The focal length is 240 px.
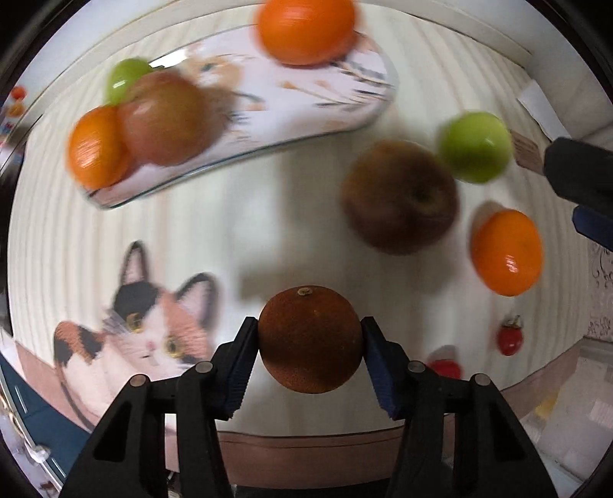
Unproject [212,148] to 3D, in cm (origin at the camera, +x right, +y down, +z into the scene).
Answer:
(-6.6, -7.7, 14.0)

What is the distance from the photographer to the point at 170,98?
0.295 feet

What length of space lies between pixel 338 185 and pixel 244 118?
0.085 m

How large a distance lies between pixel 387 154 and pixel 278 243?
0.084 m

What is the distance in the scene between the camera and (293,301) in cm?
10.2

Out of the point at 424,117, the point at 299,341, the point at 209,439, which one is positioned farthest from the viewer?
the point at 424,117

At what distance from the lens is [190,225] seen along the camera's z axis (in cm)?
14.7

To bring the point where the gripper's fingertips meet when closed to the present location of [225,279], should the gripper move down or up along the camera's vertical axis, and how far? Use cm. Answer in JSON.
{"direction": "up", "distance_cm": 2.2}

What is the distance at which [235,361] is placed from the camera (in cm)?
7.9

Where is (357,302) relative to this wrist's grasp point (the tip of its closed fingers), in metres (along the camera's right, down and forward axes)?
(0.032, -0.008, 0.016)

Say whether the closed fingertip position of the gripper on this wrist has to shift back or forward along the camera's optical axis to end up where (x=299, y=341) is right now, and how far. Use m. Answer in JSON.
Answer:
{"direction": "back", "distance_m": 0.038}

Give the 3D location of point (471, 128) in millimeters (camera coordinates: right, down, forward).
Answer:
(106, -85, 107)

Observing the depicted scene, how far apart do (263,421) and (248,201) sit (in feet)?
0.519

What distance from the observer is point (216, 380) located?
70mm

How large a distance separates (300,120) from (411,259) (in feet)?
0.401

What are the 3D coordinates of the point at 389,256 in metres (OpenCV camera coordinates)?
(0.054, -0.002, 0.148)

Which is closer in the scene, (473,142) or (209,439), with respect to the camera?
(209,439)

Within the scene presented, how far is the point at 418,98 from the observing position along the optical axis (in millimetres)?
155

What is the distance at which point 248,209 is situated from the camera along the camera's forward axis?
148 millimetres

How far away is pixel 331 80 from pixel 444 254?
0.522 feet

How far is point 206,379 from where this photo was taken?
2.63 inches

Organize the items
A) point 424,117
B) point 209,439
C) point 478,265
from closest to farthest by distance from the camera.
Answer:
point 209,439 → point 478,265 → point 424,117

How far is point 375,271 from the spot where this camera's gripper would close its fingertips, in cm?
5.4

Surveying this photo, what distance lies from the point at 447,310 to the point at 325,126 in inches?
6.02

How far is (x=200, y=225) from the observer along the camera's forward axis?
14.8cm

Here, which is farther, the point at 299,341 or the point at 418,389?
the point at 299,341

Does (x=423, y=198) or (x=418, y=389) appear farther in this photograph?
(x=423, y=198)
